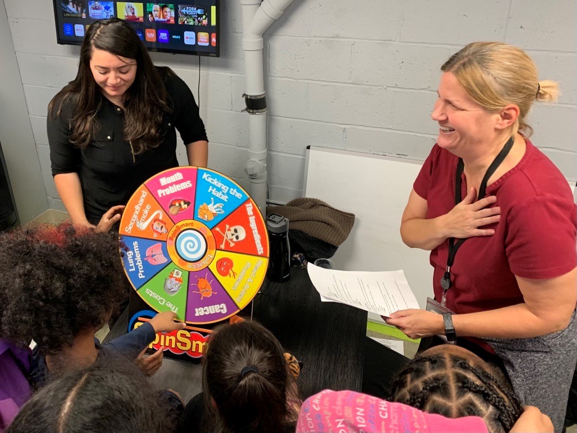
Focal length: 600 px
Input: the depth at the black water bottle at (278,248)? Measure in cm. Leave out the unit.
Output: 188.5
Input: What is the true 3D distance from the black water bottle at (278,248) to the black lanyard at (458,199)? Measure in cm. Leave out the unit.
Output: 58.6
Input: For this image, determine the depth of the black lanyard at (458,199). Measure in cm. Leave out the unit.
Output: 157.2
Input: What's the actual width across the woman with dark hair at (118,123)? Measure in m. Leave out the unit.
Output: 0.528
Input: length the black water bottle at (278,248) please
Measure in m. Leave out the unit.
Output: 0.212
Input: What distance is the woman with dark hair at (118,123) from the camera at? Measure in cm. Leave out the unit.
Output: 195.5
